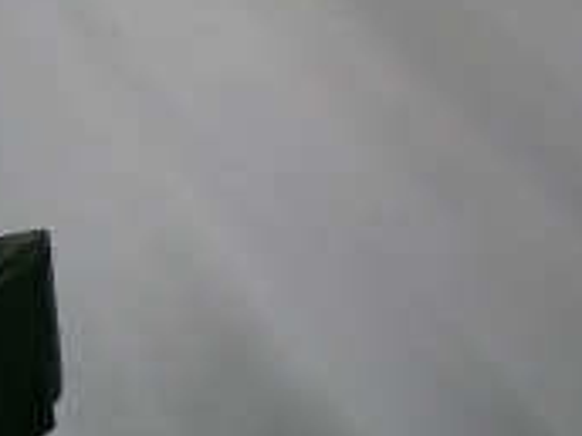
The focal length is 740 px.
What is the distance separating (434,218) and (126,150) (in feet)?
0.238

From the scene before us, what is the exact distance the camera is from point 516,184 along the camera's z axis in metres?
0.158

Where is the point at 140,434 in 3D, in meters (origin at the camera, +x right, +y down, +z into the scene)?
(-0.028, 0.040, 0.140)

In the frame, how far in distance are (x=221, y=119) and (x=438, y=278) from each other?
0.064 m

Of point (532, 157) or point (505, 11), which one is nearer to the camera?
point (532, 157)

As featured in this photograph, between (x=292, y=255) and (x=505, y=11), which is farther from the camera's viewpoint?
(x=505, y=11)

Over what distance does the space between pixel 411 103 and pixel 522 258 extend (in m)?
0.047

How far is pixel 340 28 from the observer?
18.6cm

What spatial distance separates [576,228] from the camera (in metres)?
0.151

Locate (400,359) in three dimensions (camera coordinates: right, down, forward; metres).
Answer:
(0.021, 0.027, 0.142)

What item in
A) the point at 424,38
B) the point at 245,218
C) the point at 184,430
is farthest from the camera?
the point at 424,38

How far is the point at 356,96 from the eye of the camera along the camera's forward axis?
0.174m

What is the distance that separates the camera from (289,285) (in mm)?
152

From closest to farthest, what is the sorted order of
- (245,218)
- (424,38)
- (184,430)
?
(184,430)
(245,218)
(424,38)

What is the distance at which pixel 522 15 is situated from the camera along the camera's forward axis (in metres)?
0.182

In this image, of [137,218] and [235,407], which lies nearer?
[235,407]

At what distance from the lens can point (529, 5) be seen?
18.4 centimetres

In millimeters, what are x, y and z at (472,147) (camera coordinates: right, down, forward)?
(41, -16, 164)

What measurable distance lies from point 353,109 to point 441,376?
0.067 meters

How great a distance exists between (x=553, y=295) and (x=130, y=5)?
0.131 meters

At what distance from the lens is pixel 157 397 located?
0.470 feet

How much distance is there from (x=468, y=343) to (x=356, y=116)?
6.0 cm

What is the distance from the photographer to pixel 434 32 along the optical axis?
18.2 centimetres
